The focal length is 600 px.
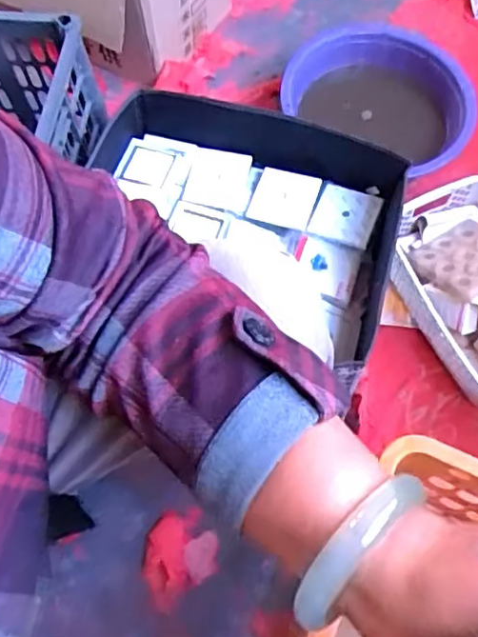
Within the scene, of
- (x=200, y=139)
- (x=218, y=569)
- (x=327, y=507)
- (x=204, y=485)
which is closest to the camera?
(x=327, y=507)

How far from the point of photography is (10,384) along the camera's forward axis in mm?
287

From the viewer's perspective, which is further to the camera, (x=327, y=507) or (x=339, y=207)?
(x=339, y=207)

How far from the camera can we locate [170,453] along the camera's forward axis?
30.8 cm

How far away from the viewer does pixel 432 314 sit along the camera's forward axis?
81.4 cm

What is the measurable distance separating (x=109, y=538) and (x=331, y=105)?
737 mm

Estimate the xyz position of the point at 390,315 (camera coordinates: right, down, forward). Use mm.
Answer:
(220, -7, 886)

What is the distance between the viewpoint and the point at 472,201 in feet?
2.926

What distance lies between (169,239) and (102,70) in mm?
875

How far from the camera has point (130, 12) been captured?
0.917m

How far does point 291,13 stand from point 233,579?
1014mm

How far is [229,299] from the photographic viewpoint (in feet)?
1.042

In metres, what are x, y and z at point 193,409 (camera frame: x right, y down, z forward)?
(-0.021, 0.042, 0.291)

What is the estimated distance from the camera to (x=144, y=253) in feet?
1.029

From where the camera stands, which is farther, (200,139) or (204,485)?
(200,139)

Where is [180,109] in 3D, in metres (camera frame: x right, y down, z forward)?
(-0.085, -0.302, 0.843)

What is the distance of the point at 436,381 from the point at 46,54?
718 mm

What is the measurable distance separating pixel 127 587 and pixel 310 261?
47.3cm

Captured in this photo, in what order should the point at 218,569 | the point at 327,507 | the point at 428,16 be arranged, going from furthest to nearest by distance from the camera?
the point at 428,16 → the point at 218,569 → the point at 327,507

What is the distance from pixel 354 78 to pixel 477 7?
0.369 meters

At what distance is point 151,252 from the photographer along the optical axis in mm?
320

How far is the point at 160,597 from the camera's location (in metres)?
0.775

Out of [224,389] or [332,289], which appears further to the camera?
[332,289]
